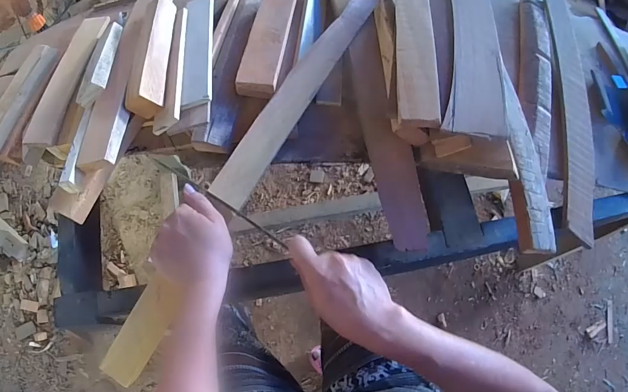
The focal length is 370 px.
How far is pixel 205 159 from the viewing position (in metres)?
0.487

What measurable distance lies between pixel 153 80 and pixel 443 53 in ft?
1.208

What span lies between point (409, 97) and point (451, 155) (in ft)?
0.269

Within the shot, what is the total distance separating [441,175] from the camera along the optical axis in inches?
19.00

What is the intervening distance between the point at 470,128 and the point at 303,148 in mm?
214

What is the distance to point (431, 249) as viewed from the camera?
0.456 metres

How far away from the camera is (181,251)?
1.239 feet

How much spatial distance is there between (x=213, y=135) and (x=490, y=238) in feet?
1.263

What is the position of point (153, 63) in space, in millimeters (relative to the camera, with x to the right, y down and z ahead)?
(-202, -183, 440)

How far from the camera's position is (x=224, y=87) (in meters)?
0.484

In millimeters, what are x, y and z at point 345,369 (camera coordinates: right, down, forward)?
(57, 269, 542)

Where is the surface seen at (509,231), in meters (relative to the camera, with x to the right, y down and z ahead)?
(0.274, 0.037, 0.467)

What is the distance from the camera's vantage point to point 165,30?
0.483 m

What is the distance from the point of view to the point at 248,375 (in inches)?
21.00

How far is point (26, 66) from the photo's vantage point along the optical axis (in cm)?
51.3

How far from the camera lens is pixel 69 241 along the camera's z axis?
0.448 m
